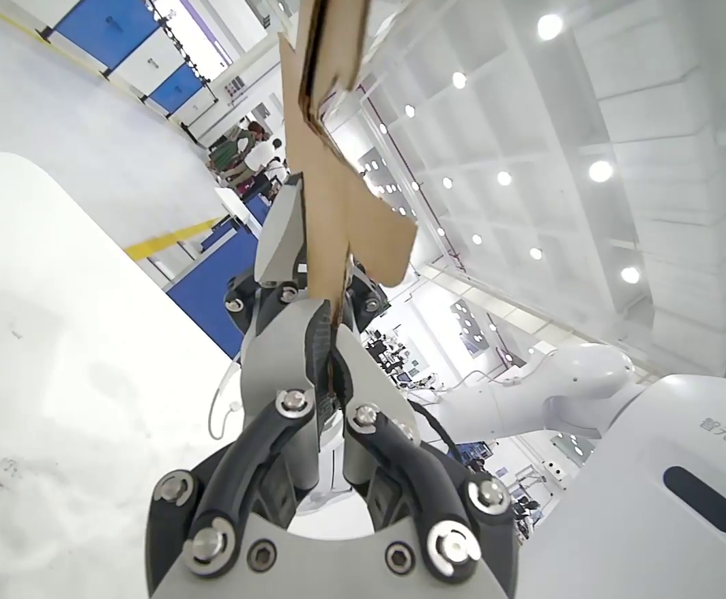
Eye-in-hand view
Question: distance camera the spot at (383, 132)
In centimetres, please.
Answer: ~706.6 cm.

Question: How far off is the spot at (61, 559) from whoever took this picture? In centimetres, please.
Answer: ~17.6 cm.

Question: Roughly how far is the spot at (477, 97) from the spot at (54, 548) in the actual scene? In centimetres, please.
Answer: ~576.5 cm.

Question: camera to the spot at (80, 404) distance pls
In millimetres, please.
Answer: ~270 mm.

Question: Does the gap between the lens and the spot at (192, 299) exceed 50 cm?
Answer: Yep.

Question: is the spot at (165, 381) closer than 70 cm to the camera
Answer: Yep.

